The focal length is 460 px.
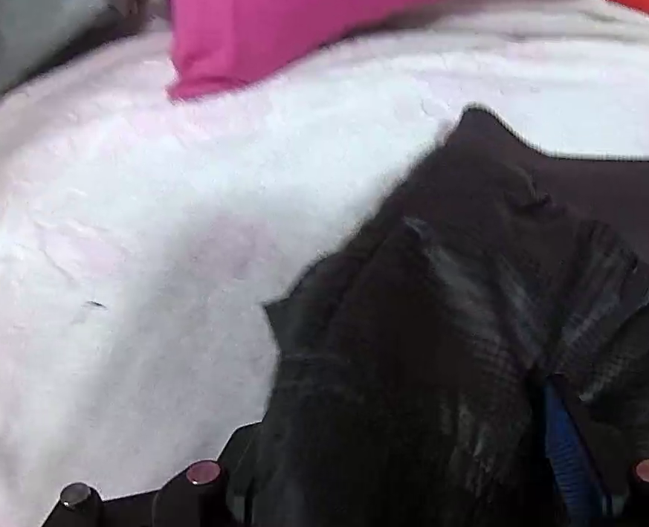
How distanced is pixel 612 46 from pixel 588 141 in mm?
170

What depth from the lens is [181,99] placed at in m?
0.291

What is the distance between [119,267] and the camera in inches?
8.32

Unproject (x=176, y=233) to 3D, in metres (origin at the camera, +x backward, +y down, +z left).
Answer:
(-0.221, -0.015, 0.075)

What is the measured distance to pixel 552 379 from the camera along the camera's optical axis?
9.8cm

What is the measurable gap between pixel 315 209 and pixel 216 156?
0.073 meters

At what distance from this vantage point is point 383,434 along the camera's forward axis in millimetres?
91

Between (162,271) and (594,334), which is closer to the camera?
(594,334)

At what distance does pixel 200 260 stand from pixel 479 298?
135mm

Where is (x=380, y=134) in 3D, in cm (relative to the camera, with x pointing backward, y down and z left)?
(-25.3, -7.4, -3.0)

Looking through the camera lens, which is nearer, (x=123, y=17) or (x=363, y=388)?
(x=363, y=388)

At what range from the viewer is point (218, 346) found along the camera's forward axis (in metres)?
0.182

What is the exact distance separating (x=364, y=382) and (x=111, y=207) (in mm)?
197

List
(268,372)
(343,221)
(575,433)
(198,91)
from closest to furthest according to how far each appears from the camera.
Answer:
(575,433)
(268,372)
(343,221)
(198,91)

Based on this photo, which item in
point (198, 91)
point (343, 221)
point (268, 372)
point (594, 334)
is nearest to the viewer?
point (594, 334)

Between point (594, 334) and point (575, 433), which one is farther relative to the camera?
point (594, 334)

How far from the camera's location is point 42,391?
6.90 inches

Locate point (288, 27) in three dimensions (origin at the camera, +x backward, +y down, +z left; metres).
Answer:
(-0.271, -0.152, 0.030)

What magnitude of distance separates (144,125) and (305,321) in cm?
22.5

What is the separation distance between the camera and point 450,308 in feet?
0.382

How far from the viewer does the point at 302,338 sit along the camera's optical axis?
0.371ft

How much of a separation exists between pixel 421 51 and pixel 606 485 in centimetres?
32.1

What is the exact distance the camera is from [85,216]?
235mm
